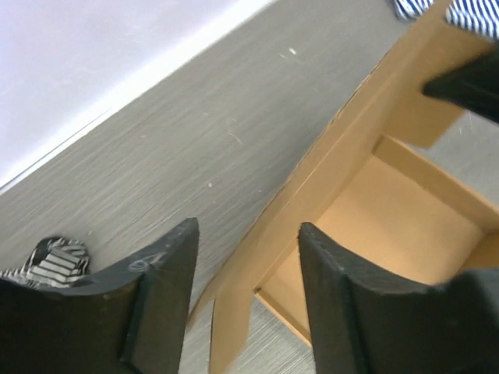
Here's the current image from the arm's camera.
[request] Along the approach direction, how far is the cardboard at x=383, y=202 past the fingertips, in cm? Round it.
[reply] 17
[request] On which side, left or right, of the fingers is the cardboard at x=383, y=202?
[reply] right
